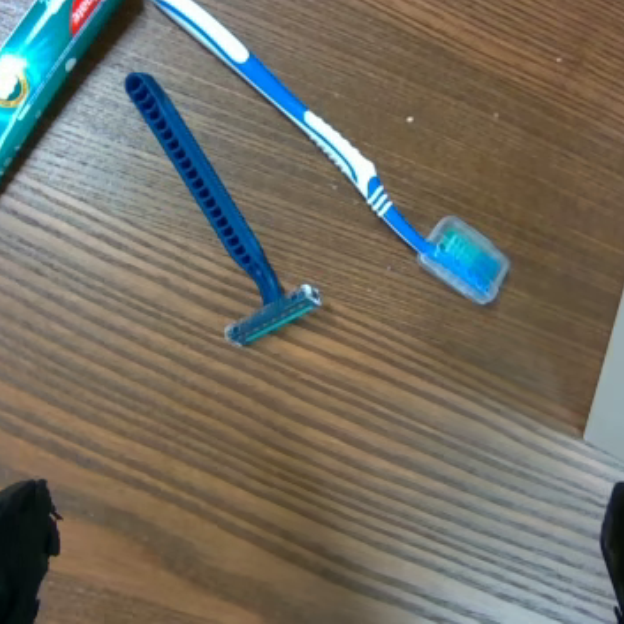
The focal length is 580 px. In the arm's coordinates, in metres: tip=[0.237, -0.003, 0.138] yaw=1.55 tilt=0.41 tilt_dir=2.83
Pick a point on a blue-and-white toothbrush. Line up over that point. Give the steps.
Blue-and-white toothbrush: pixel (458, 253)
Going straight down, the gripper lands at: (286, 363)
Error right in the image: about 0.071 m
Error up in the image: about 0.047 m
Image right, in the arm's axes = (cos(yaw), sin(yaw)) = (cos(1.55), sin(1.55)) = (0.021, 1.000)
Image up, in the arm's axes = (-sin(yaw), cos(yaw)) = (-1.000, 0.021)
Move = error right * image right + error up * image up = 0.071 * (0.021, 1.000) + 0.047 * (-1.000, 0.021) = (-0.046, 0.072) m
Target = tip + move = (0.237, -0.003) + (-0.046, 0.072) = (0.191, 0.069) m
Distance to move = sqrt((-0.046)^2 + 0.072^2) = 0.085 m
Already lined up (within 0.02 m)? 0.085 >= 0.02, so no
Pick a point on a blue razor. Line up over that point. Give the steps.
Blue razor: pixel (285, 306)
Going straight down, the gripper lands at: (286, 363)
Error right in the image: about -0.002 m
Error up in the image: about 0.025 m
Image right, in the arm's axes = (cos(yaw), sin(yaw)) = (cos(1.55), sin(1.55)) = (0.021, 1.000)
Image up, in the arm's axes = (-sin(yaw), cos(yaw)) = (-1.000, 0.021)
Move = error right * image right + error up * image up = -0.002 * (0.021, 1.000) + 0.025 * (-1.000, 0.021) = (-0.025, -0.001) m
Target = tip + move = (0.237, -0.003) + (-0.025, -0.001) = (0.212, -0.004) m
Distance to move = sqrt((-0.025)^2 + (-0.001)^2) = 0.025 m
Already lined up (within 0.02 m)? 0.025 >= 0.02, so no
